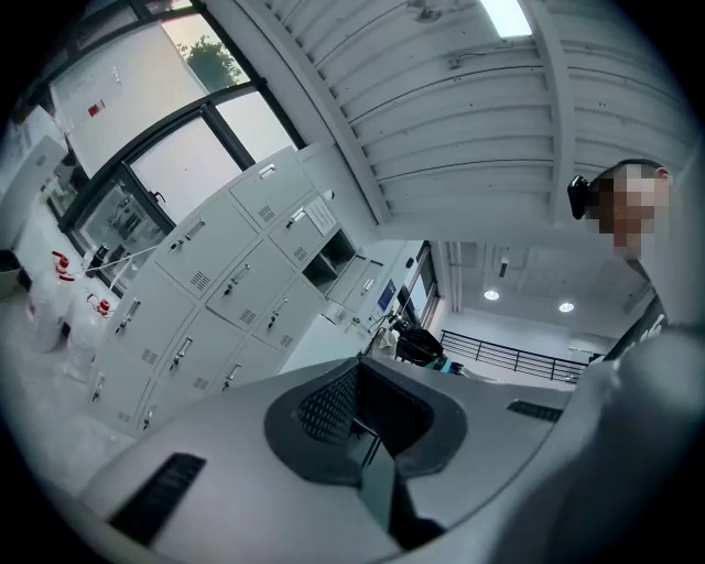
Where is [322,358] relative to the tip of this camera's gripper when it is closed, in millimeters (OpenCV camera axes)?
(-231, 525, 1025)

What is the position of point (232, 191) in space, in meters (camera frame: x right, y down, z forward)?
(-0.564, -0.417, 0.630)

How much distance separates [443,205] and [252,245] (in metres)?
1.85

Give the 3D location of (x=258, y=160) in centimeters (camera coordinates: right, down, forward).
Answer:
(-86.4, -109.3, 121.0)

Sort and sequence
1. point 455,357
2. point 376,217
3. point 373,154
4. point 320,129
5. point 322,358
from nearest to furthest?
point 322,358 < point 320,129 < point 373,154 < point 376,217 < point 455,357

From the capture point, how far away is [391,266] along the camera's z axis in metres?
2.54

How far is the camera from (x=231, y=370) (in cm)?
71.2

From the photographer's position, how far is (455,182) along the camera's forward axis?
4.418 feet

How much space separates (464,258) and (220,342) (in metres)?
5.76

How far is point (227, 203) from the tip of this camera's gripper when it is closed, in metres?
0.88

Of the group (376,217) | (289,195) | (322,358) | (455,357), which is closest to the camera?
(289,195)

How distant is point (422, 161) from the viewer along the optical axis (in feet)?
4.48

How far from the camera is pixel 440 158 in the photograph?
49.03 inches

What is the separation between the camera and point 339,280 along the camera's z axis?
119.3 cm

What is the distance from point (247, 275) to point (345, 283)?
63.4 centimetres

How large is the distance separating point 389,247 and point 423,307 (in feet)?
11.38

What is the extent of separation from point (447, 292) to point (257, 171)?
655.9 cm

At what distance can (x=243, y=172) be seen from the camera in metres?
0.65

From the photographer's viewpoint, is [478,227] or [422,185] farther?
[422,185]

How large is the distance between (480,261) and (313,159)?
17.155 feet

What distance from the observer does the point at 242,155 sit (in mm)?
1066

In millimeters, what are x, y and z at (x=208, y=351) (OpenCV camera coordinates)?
(-702, 355, 624)

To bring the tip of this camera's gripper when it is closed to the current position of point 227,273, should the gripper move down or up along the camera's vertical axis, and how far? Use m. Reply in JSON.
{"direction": "up", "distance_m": 0.080}

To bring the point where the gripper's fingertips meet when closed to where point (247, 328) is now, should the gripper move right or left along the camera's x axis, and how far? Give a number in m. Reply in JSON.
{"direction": "left", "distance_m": 0.560}

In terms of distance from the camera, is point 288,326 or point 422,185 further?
point 422,185

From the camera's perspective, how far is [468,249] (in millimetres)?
4282

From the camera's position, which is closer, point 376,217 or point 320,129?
point 320,129
